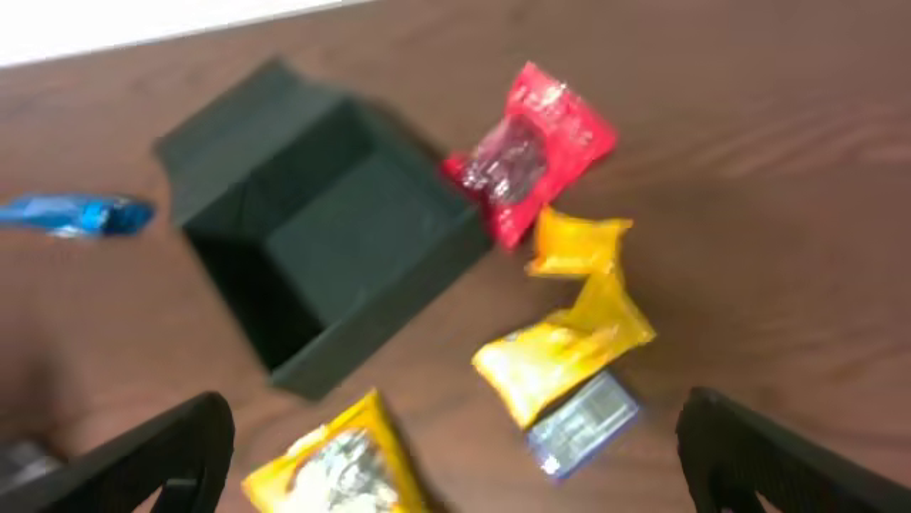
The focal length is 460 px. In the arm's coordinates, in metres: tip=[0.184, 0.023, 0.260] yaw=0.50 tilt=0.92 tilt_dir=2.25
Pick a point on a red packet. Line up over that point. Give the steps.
Red packet: at (551, 136)
Spot straight below the gripper: (535, 471)
Offset right in the image: about 0.036 m
Offset up in the image: about 0.272 m
Image right, in the arm's axes = (cos(yaw), sin(yaw)) = (cos(0.50), sin(0.50)) = (0.878, 0.479)
Image up, in the arm's axes = (-sin(yaw), cos(yaw)) = (-0.479, 0.878)
Move = offset right * image right + offset up * image up = 0.036 * (0.878, 0.479) + 0.272 * (-0.479, 0.878) = (-0.099, 0.256) m
Target = tip + move = (0.184, 0.023) + (-0.099, 0.256) = (0.085, 0.279) m
Length of the move = sqrt((-0.099)^2 + 0.256^2) = 0.274 m
Lined up before the move (within 0.02 m)? 0.274 >= 0.02, so no
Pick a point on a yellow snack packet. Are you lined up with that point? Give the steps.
Yellow snack packet: at (343, 472)
Spot straight below the gripper: (535, 471)
Offset right in the image: about -0.134 m
Offset up in the image: about -0.002 m
Image right, in the arm's axes = (cos(yaw), sin(yaw)) = (cos(0.50), sin(0.50)) = (0.878, 0.479)
Image up, in the arm's axes = (-sin(yaw), cos(yaw)) = (-0.479, 0.878)
Move = offset right * image right + offset up * image up = -0.134 * (0.878, 0.479) + (-0.002) * (-0.479, 0.878) = (-0.117, -0.066) m
Target = tip + move = (0.184, 0.023) + (-0.117, -0.066) = (0.067, -0.043) m
Length of the move = sqrt((-0.117)^2 + (-0.066)^2) = 0.134 m
Lined up (within 0.02 m)? 0.134 >= 0.02, so no
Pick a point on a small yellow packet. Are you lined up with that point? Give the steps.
Small yellow packet: at (577, 242)
Spot straight below the gripper: (535, 471)
Offset right in the image: about 0.046 m
Offset up in the image: about 0.168 m
Image right, in the arm's axes = (cos(yaw), sin(yaw)) = (cos(0.50), sin(0.50)) = (0.878, 0.479)
Image up, in the arm's axes = (-sin(yaw), cos(yaw)) = (-0.479, 0.878)
Move = offset right * image right + offset up * image up = 0.046 * (0.878, 0.479) + 0.168 * (-0.479, 0.878) = (-0.040, 0.170) m
Target = tip + move = (0.184, 0.023) + (-0.040, 0.170) = (0.144, 0.193) m
Length of the move = sqrt((-0.040)^2 + 0.170^2) = 0.175 m
Lined up (within 0.02 m)? 0.175 >= 0.02, so no
